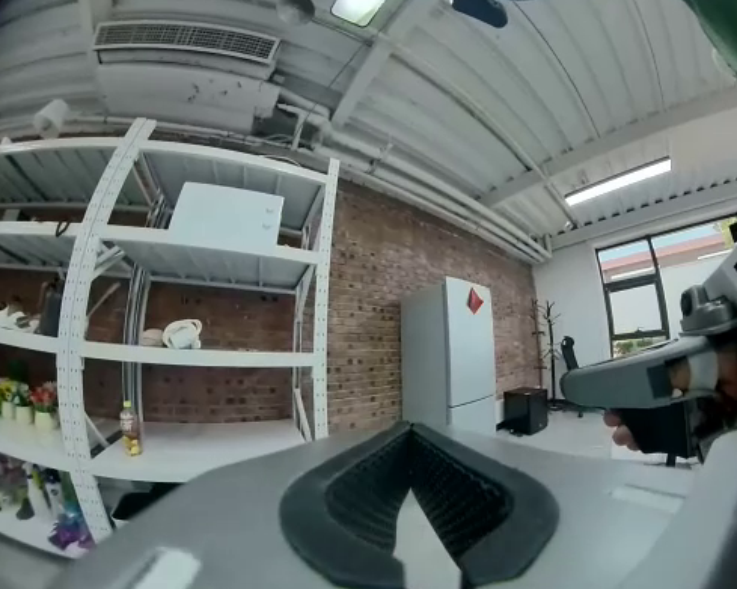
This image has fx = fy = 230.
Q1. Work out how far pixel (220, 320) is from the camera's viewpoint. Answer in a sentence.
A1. From the lens, pixel (220, 320) is about 1.286 m away.

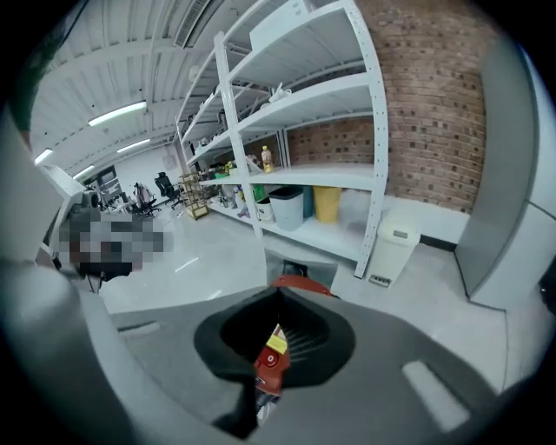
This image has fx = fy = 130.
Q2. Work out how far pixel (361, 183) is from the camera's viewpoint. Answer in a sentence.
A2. From the lens, pixel (361, 183) is about 0.498 m away.

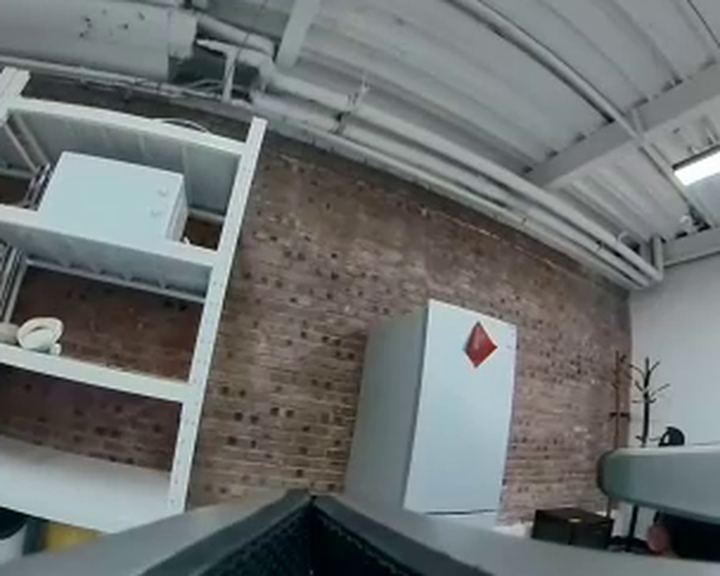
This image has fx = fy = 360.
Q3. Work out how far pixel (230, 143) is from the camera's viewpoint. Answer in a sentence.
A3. From the lens, pixel (230, 143) is about 1.132 m away.

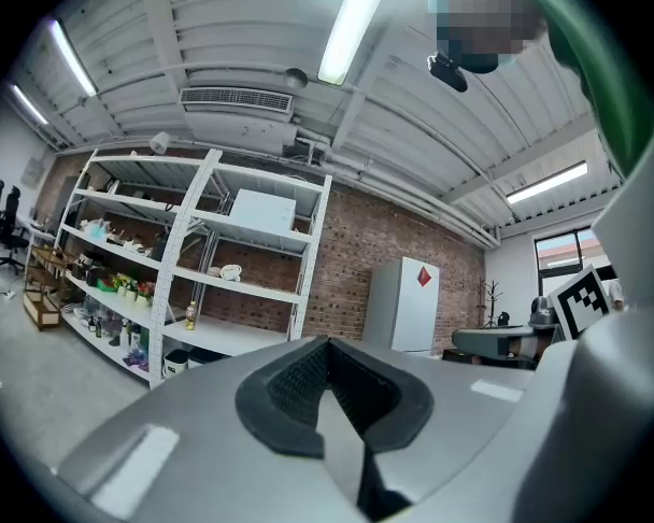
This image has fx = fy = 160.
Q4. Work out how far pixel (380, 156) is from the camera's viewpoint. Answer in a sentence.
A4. From the lens, pixel (380, 156) is about 1.813 m away.

